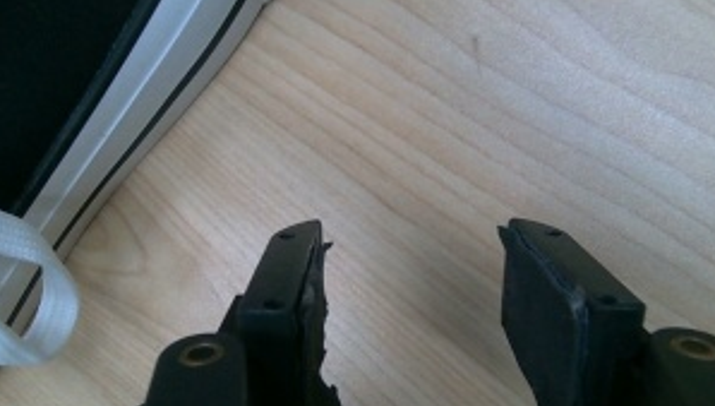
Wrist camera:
> Measured from the camera, is the spot at pixel (82, 68) farther than the spot at pixel (260, 25)?
no
> I need to know: is the spot at pixel (238, 275) over 30 cm from the camera?
no
> How far off is the spot at pixel (706, 18) from whoever took this picture?
Roughly 12.9 cm from the viewpoint.
> Depth of the spot at pixel (241, 195) from the viewer?
14.5 cm from the camera.
> What's the range from the camera to the spot at pixel (461, 339)?
Roughly 13.4 cm.
> What's the camera depth reading for the spot at pixel (529, 128)?
Close to 13.4 cm.
> distance the spot at pixel (529, 128) and the spot at pixel (82, 68)
The distance is about 10.6 cm.
